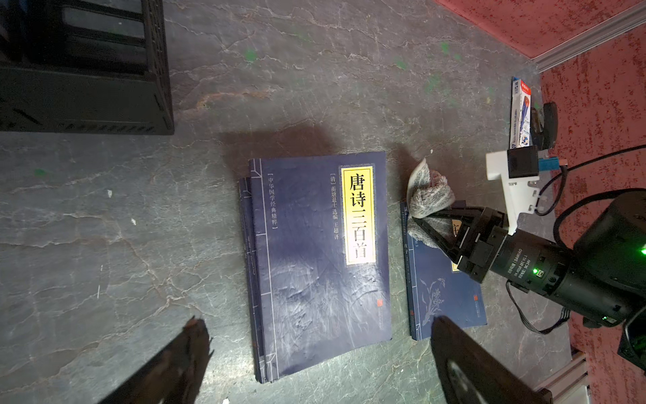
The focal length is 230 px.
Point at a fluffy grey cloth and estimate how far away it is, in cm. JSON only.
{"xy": [429, 194], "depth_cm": 30.3}
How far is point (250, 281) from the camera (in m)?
0.222
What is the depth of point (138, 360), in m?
0.194
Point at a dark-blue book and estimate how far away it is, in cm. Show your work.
Pixel: (317, 198)
Edges: (257, 270), (388, 263)
Apparent size = √((388 − 257)² + (270 − 263)²) = 131 px
Real size ≈ 12.8 cm
Distance from the camera = focal length × real size / apparent size = 230 × 12.8 / 131 = 22.5 cm
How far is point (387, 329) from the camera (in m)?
0.237
